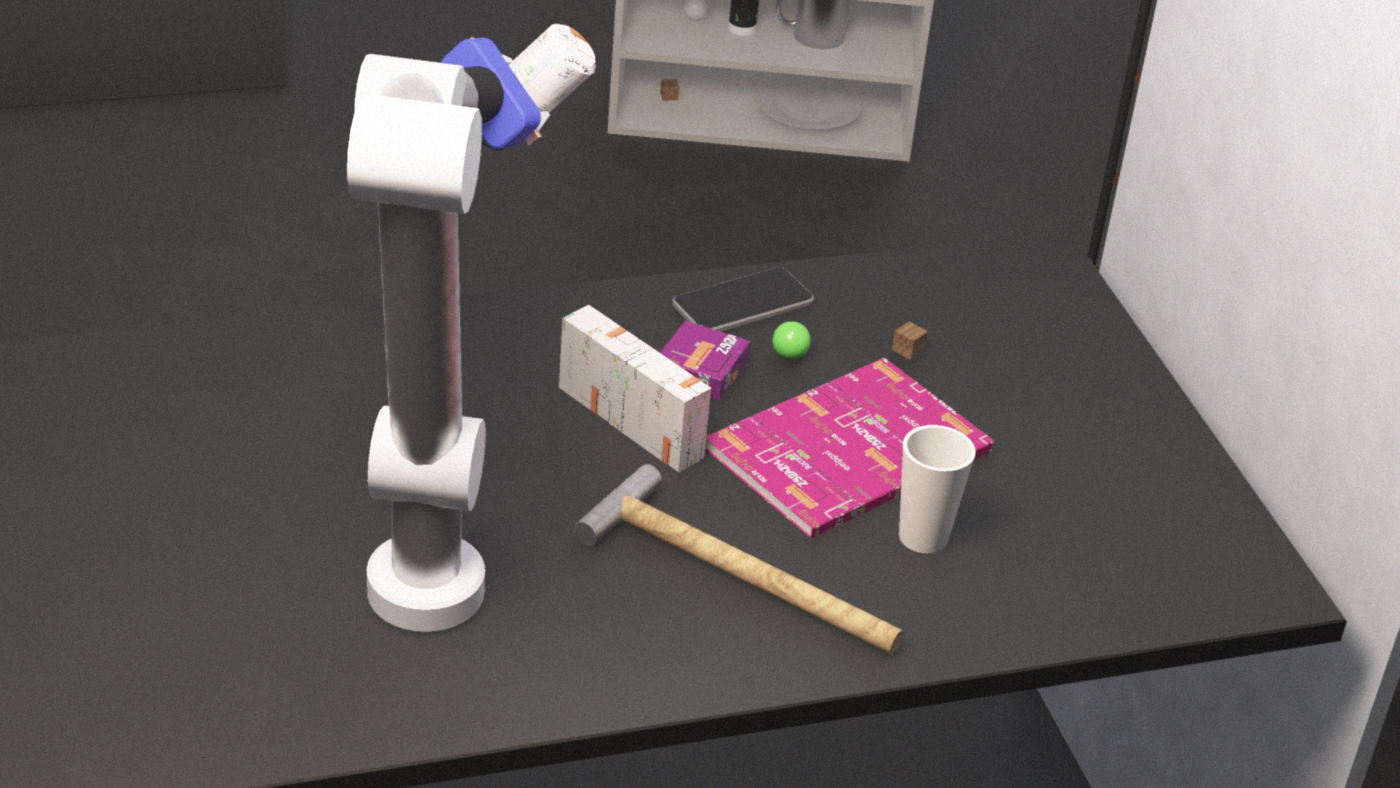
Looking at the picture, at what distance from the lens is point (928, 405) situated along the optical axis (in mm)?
2513

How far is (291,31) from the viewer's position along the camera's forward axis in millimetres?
4419

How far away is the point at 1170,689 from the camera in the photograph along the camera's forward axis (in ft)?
9.272

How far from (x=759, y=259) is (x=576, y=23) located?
0.806 metres

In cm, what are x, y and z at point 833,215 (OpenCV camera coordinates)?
(22.3, -29.8, 407.5)

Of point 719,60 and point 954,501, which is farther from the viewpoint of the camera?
point 719,60

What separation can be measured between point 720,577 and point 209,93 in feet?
7.310

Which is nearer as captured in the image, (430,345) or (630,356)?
(430,345)

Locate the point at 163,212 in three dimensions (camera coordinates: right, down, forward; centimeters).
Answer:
(-86.4, -29.2, 393.0)

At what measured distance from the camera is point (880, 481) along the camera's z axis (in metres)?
2.408

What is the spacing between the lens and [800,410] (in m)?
2.489

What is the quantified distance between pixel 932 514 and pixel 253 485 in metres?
0.652

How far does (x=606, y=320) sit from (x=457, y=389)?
1.348 ft

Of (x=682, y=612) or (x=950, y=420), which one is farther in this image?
(x=950, y=420)

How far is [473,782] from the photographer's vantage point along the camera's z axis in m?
3.001

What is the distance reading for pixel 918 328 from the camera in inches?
102.34

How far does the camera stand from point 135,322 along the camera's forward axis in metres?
3.691

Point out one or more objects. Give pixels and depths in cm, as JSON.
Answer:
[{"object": "phone", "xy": [743, 300], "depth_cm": 264.5}]
